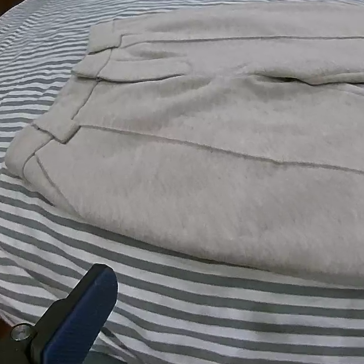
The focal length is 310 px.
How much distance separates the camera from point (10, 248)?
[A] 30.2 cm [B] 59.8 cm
A
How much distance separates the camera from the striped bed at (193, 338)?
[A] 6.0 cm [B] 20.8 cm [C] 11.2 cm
B
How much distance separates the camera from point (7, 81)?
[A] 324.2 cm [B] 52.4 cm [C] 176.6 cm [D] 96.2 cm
B
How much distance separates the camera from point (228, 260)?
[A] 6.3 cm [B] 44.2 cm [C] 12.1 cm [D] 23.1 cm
D
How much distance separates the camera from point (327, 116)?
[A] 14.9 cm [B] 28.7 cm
B
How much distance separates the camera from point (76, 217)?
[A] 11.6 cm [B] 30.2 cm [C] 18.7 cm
B
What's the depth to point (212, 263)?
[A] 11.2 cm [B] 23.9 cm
B
